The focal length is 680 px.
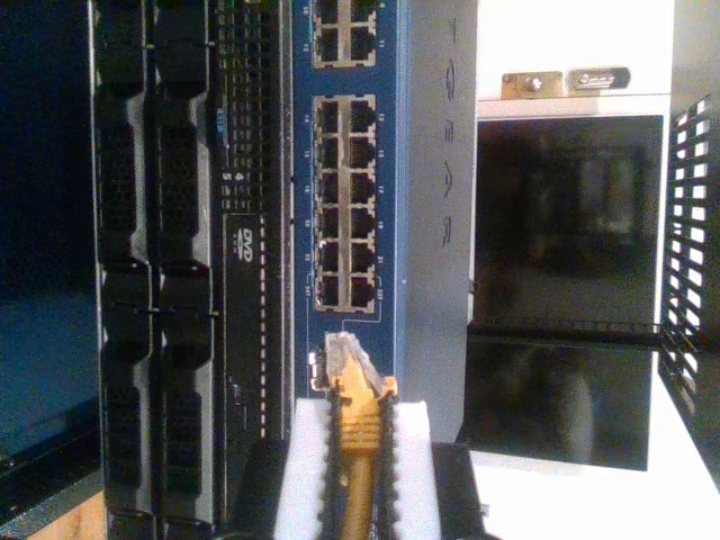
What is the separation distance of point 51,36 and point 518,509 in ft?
9.513

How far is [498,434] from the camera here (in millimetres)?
2969

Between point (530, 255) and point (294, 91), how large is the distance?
99.57 inches

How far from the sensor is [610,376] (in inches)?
110.20

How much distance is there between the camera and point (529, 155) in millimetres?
2667

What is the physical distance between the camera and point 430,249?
340 mm

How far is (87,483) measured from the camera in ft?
1.450

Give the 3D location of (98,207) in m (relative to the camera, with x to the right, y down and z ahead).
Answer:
(-0.114, -0.026, 0.292)

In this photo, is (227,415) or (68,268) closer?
(227,415)

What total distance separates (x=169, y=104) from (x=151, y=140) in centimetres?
1.7

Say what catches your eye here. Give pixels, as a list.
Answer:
- cable [358, 423]

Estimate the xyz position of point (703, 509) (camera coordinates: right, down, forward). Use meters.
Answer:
(1.302, 0.938, 2.677)

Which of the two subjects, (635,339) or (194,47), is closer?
(194,47)

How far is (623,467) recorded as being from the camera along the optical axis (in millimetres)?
2800

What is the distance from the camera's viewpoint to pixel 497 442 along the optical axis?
9.760 ft

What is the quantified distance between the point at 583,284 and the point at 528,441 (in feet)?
2.432

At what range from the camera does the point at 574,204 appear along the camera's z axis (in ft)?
8.665

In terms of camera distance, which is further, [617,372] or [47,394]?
[617,372]
